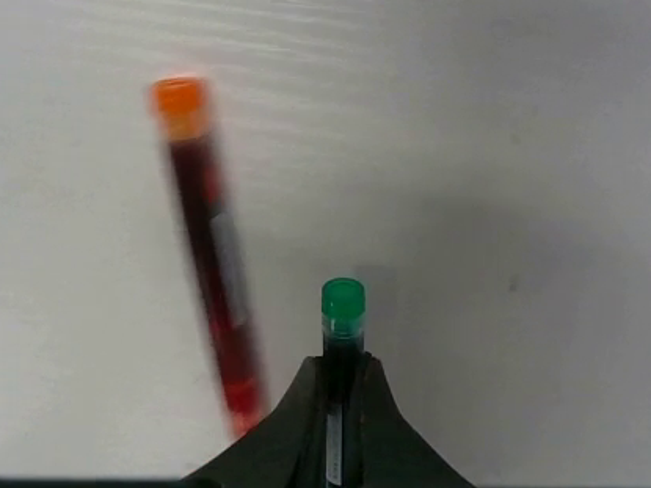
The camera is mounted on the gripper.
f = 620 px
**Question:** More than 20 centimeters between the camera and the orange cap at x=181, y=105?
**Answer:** nope

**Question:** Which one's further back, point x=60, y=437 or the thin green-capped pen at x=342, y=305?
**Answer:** point x=60, y=437

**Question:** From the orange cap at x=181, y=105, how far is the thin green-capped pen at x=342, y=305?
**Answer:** approximately 5.4 centimeters

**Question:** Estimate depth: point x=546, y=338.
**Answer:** approximately 15.0 centimeters

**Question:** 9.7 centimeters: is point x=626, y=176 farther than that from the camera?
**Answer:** yep

